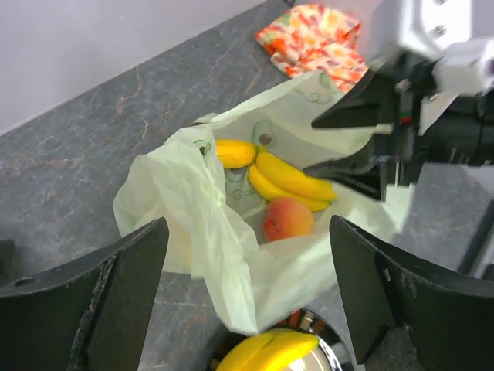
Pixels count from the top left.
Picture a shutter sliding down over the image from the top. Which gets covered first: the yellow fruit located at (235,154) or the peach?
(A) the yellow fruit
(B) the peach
(A)
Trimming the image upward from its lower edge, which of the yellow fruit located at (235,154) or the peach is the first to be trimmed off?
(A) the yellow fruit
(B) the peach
(B)
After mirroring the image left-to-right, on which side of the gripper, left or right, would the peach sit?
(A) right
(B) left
(B)
